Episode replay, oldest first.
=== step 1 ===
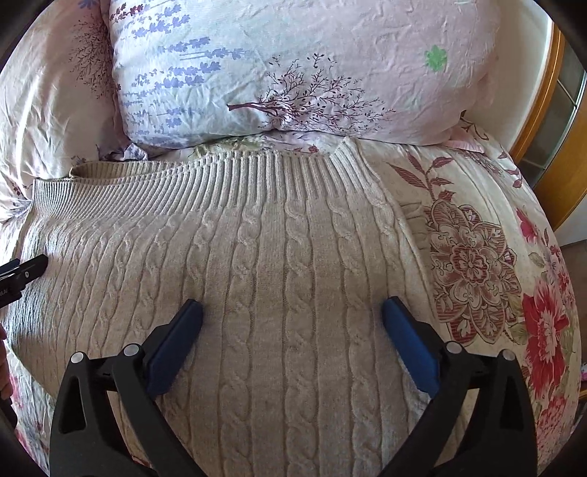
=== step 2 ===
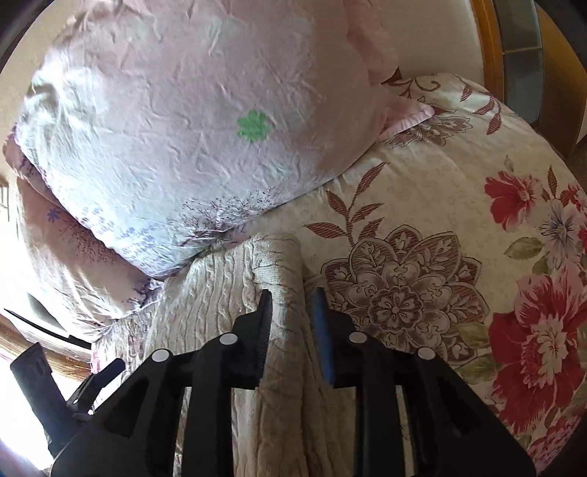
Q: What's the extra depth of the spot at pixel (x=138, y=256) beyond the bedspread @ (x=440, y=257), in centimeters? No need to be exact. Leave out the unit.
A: 11
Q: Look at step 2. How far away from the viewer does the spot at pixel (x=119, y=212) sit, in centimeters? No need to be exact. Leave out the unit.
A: 18
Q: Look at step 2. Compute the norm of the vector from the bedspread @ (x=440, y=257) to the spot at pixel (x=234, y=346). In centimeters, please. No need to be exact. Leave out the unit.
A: 16
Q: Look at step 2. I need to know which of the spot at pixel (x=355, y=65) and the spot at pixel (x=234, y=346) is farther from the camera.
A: spot at pixel (x=355, y=65)
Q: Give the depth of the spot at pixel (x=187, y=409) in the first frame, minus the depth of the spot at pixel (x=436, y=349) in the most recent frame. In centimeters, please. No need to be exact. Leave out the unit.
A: -5
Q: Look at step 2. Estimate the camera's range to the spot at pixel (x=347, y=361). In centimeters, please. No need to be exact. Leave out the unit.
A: 7
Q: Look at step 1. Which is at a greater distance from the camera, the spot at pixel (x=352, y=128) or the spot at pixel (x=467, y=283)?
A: spot at pixel (x=352, y=128)
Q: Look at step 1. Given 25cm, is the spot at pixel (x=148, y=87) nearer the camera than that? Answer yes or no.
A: yes
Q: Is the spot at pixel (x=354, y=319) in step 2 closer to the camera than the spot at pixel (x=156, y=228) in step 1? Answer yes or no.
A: no
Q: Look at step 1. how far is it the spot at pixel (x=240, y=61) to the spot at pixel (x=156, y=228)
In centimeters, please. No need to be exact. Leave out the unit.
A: 14
